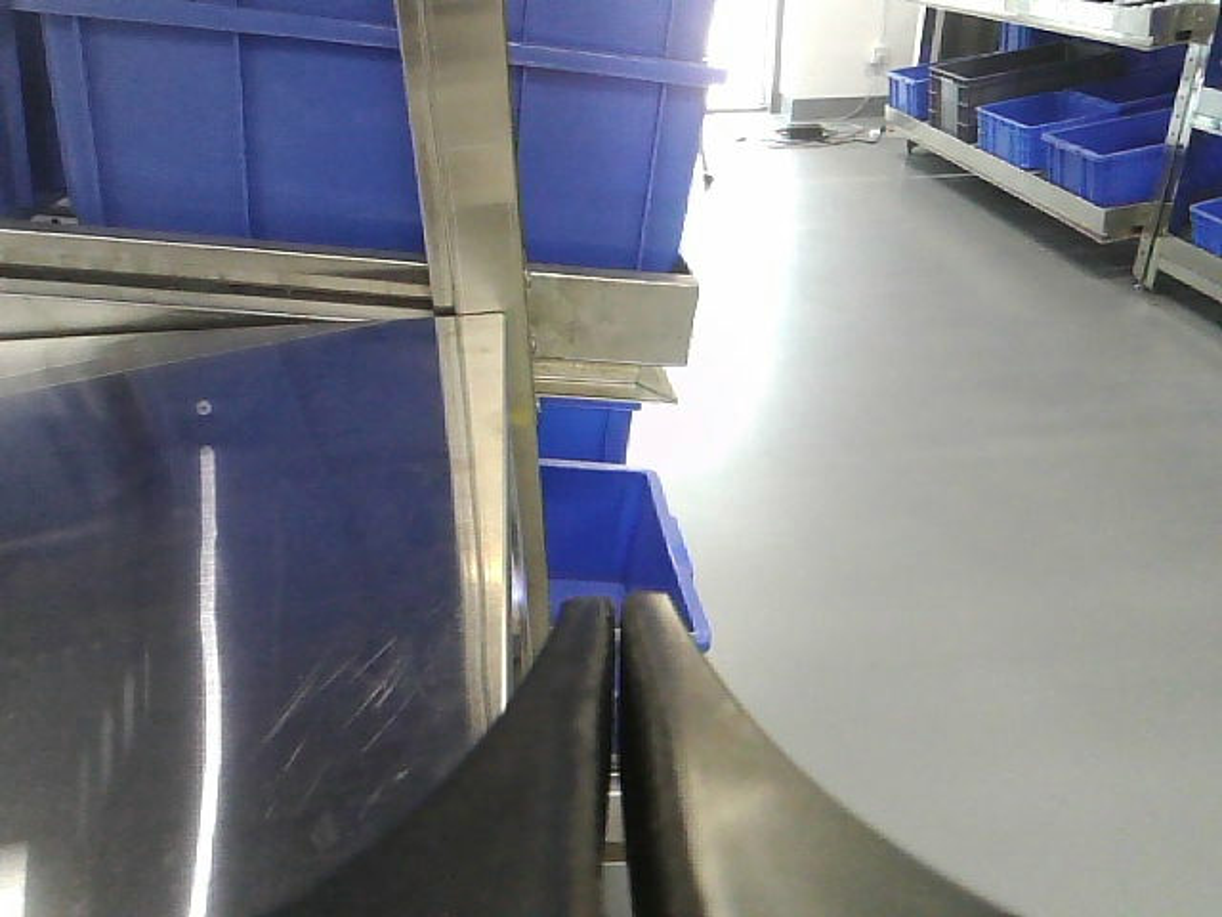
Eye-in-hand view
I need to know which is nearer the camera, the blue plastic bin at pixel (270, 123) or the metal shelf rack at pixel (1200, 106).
blue plastic bin
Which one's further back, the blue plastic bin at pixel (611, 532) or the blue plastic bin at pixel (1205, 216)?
blue plastic bin at pixel (1205, 216)
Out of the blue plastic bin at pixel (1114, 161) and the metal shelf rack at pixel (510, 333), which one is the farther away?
blue plastic bin
